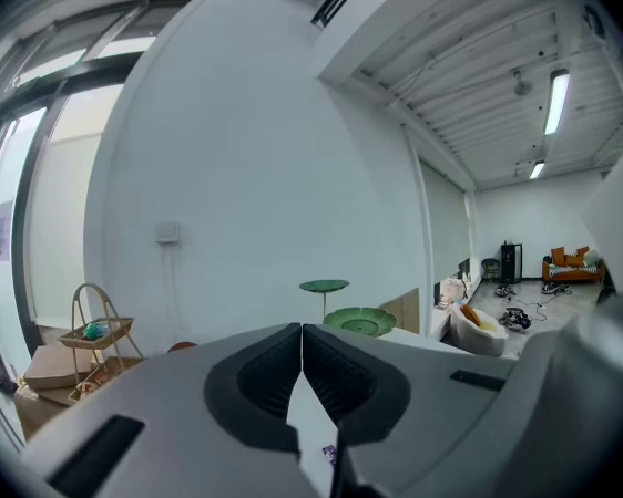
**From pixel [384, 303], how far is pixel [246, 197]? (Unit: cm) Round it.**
108 cm

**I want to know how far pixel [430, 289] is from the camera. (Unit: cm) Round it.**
154 cm

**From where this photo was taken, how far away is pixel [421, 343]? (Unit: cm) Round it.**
53 cm

